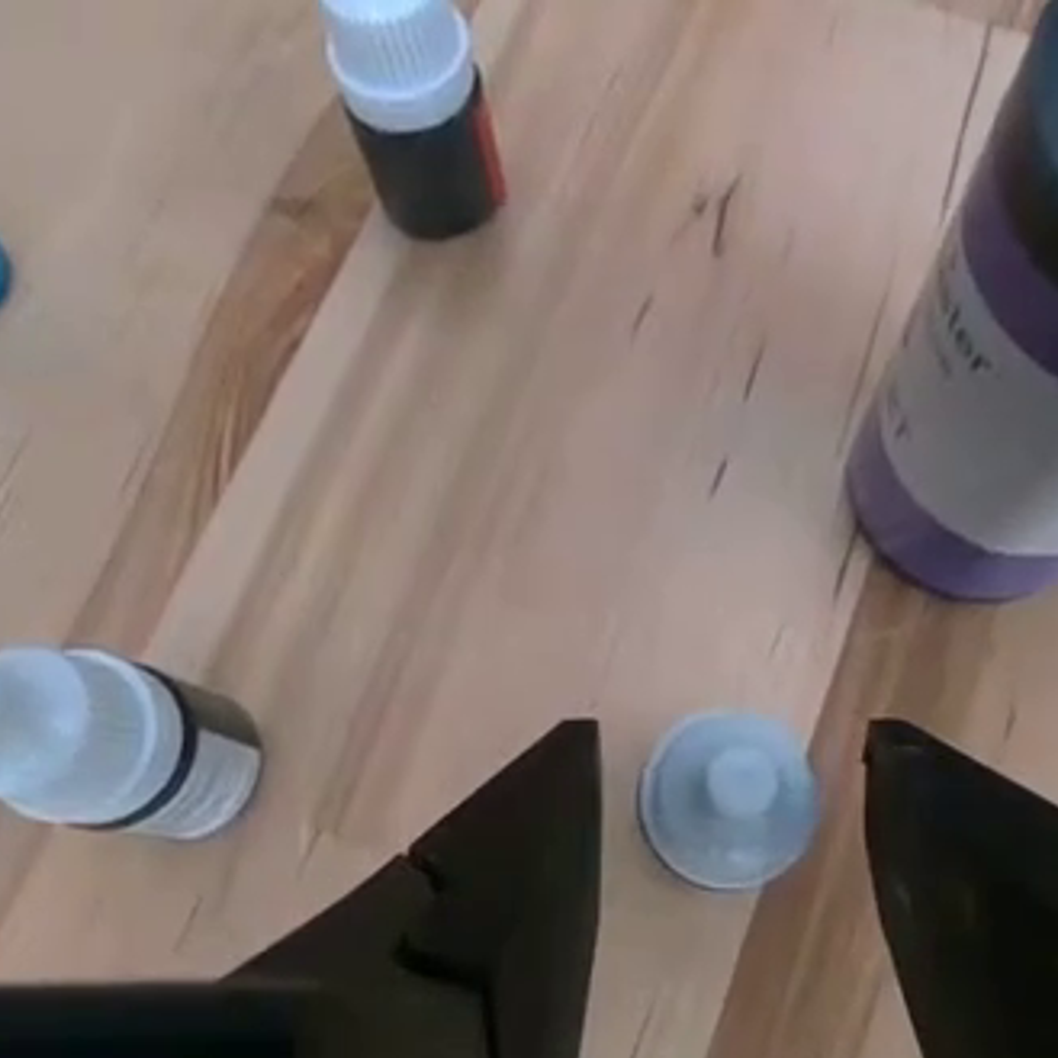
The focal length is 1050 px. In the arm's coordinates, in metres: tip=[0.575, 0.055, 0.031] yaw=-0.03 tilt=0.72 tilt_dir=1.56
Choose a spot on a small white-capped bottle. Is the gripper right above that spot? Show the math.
Small white-capped bottle: pixel (728, 799)
Where the gripper would land: (729, 797)
Gap right in the picture ≈ -0.003 m
Gap up in the picture ≈ -0.006 m
Picture right, in the arm's axes = (cos(yaw), sin(yaw)) = (cos(-0.03), sin(-0.03)) = (1.000, -0.030)
Picture up, in the arm's axes = (-sin(yaw), cos(yaw)) = (0.030, 1.000)
Move = gap right * picture right + gap up * picture up = -0.003 * (1.000, -0.030) + (-0.006) * (0.030, 1.000) = (-0.003, -0.006) m
Goal = tip + move = (0.575, 0.055) + (-0.003, -0.006) = (0.572, 0.049) m
Distance to move = sqrt((-0.003)^2 + (-0.006)^2) = 0.007 m
Lined up (within 0.02 m)? 0.007 < 0.02, so yes
